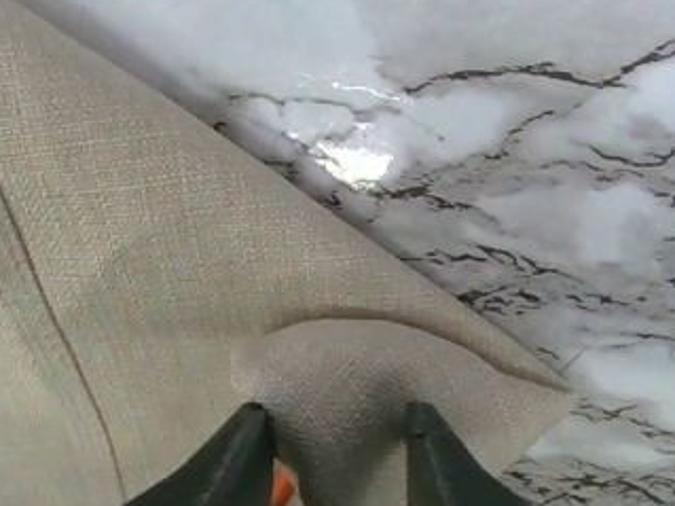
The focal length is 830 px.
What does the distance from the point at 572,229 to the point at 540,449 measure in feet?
0.17

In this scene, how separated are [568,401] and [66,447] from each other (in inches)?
4.87

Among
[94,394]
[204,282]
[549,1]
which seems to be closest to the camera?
[549,1]

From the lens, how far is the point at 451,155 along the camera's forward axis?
0.15 m

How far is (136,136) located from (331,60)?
0.04 meters

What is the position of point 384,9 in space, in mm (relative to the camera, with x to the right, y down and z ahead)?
(8, -42, 147)

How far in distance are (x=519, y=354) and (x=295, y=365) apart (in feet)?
0.15

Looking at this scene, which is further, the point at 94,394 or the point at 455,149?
the point at 94,394

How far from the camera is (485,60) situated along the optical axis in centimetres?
14.6

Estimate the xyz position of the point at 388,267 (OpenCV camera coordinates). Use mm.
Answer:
(10, 3, 158)

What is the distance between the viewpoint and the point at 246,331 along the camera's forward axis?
0.17m

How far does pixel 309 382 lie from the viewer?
0.480ft

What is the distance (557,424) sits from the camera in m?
0.17

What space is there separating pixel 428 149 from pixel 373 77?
0.054ft

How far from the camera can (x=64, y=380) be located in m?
0.18

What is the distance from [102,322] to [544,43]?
0.10 m

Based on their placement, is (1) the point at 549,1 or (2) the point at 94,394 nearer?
(1) the point at 549,1

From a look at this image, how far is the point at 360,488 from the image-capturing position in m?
0.15

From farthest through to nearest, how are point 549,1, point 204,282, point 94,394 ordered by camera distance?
point 94,394
point 204,282
point 549,1

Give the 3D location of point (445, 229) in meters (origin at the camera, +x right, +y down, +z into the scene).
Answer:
(0.021, -0.004, 0.161)

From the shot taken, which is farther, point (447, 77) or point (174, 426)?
point (174, 426)

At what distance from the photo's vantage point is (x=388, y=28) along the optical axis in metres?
0.15

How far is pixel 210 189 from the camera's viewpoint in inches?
5.91
